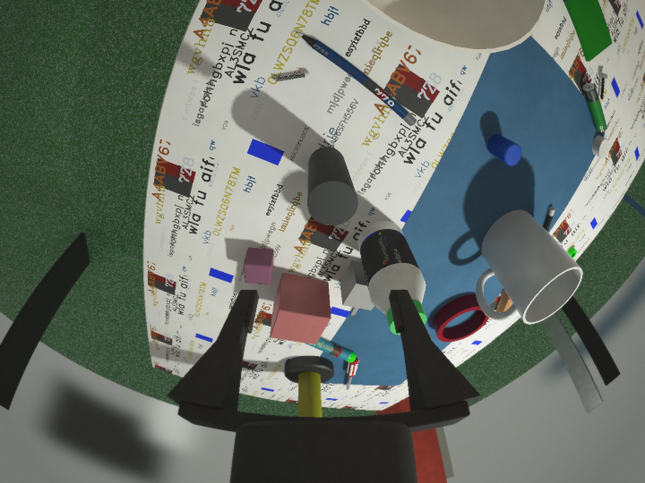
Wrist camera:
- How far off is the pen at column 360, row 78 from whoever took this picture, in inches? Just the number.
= 7
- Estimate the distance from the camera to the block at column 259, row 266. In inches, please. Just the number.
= 10
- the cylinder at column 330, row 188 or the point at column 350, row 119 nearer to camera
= cylinder at column 330, row 188
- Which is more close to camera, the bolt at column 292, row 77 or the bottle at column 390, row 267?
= bolt
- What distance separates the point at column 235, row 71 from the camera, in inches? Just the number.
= 7
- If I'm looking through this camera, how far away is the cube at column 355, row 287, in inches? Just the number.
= 11
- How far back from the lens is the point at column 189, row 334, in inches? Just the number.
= 15
